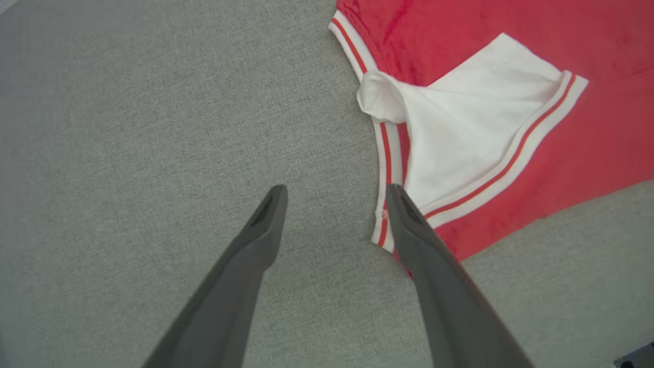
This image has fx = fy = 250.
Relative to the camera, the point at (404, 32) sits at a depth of 173 mm.
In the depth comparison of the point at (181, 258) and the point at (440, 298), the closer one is the point at (440, 298).
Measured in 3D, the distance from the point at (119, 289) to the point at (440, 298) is 224 mm.
